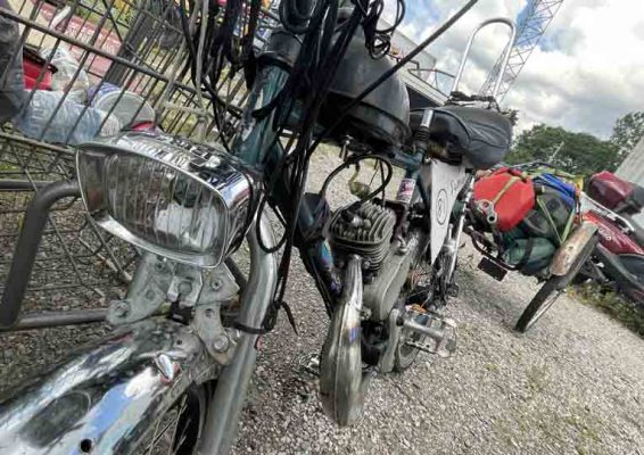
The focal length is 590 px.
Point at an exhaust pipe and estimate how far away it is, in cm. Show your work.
Position in the image: (345, 353)
Opposite edges: (338, 423), (352, 255)
Apparent size = √((352 - 338)² + (423 - 255)²) = 169 px
Physical size ≈ 27.0 cm
Distance = focal length × physical size / apparent size = 590 × 27.0 / 169 = 94.3 cm
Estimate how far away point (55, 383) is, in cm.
70.7
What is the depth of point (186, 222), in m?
0.731
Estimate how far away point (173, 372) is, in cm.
75.0
